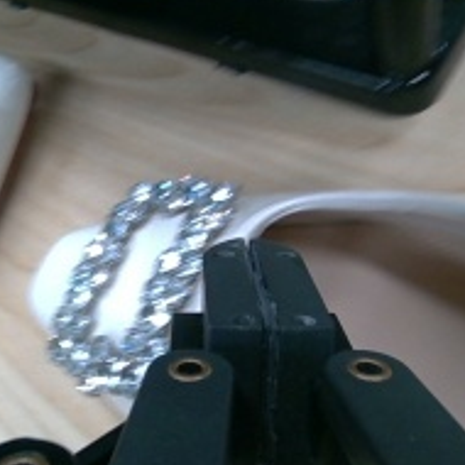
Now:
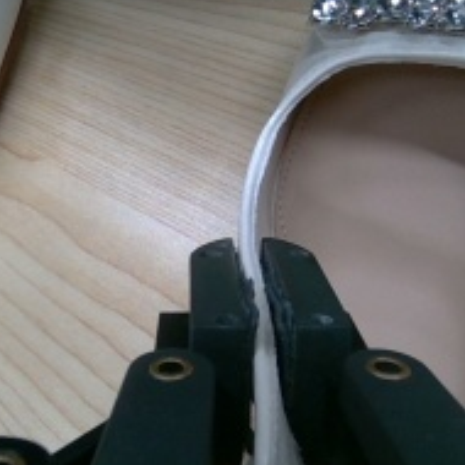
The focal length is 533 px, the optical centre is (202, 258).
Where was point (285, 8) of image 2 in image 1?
[283, 129]
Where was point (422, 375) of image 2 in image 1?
on the gripper
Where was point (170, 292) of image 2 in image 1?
hidden
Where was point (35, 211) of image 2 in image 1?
[29, 326]
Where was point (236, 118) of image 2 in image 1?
hidden
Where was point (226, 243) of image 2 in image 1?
on the gripper
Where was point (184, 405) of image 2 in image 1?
on the gripper
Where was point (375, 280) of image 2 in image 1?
hidden
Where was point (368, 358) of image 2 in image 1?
on the gripper
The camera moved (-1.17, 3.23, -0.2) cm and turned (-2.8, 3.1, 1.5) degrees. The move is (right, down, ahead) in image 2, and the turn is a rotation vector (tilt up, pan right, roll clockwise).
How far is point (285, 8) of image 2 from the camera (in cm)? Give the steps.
Match in image 1: (283, 129)
Lens distortion: small
With the camera's turn undone = (283, 129) rotated by (2.8, -3.1, -1.5) degrees = (251, 100)
Shift in y = 100 - 8 = 92 px
Pixels from centre = 100 - 258 = -158 px
Depth = (focal length * move down - pixels from centre * move ahead) / shift = (533 * 3.23 - (-158) * (-0.2)) / 92 = (1721.59 - 31.6) / 92 = 1689.99 / 92 = 18.4 cm
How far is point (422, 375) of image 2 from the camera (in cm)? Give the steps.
Match in image 1: it moves with the camera, so can't triangulate
Estimated depth ~ 6.9 cm
